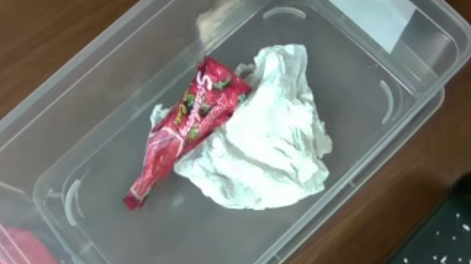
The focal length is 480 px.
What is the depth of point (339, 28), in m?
0.426
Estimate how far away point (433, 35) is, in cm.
33.9
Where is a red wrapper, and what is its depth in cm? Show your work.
Location: (215, 94)
Endpoints: (128, 206), (230, 70)
Apparent size = √((230 - 128)² + (206 - 70)²) = 170 px
True size ≈ 13.6 cm
Depth = focal length × true size / apparent size = 480 × 13.6 / 170 = 38.4 cm
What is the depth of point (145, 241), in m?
0.389
